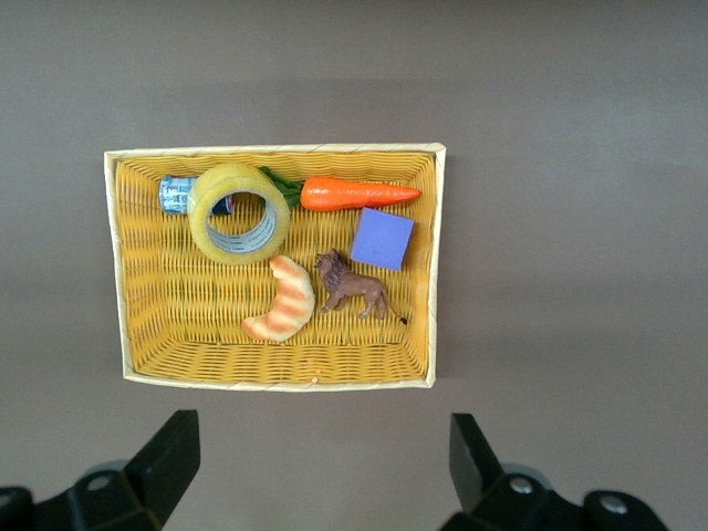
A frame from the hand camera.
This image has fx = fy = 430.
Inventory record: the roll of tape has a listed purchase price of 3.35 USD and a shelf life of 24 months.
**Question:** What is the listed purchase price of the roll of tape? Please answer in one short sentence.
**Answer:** The listed purchase price of the roll of tape is 3.35 USD.

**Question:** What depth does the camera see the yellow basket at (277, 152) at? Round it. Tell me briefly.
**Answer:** The range from the camera to the yellow basket at (277, 152) is 19 inches.

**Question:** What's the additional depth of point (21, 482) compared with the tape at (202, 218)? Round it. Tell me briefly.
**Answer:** From the camera, point (21, 482) is more distant than the tape at (202, 218) by 6 inches.

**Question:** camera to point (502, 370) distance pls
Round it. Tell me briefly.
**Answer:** Measured from the camera, point (502, 370) is 23 inches away.

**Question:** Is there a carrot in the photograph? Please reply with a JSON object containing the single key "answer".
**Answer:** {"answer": "yes"}

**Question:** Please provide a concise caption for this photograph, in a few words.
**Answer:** Assorted items in a wicker basket

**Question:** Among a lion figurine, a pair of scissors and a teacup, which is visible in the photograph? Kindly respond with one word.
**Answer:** Lion

